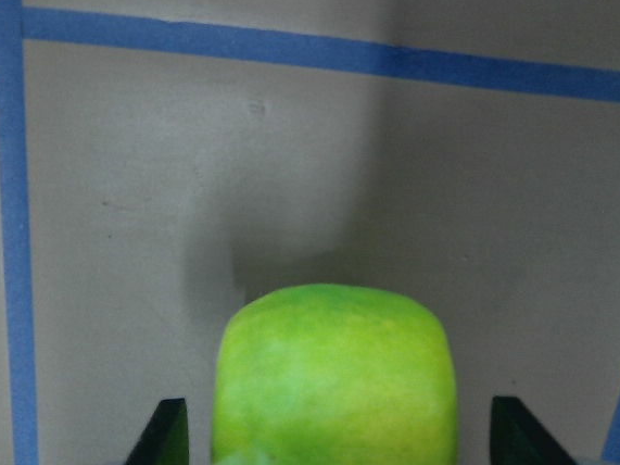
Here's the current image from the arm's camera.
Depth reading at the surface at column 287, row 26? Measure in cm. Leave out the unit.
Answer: 15.9
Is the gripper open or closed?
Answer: It is open.
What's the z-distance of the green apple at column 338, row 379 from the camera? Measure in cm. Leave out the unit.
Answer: 12.5
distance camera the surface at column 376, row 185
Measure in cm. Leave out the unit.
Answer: 17.4
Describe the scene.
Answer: A bright green, rounded object sits on a plain grey surface marked with straight blue lines. Dark gripper fingertips are visible at the bottom of the view, one on each side of the green object.
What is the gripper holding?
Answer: The gripper doesn't appear to be holding anything.
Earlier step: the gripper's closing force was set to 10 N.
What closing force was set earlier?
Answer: The closing force was set to 10 N.
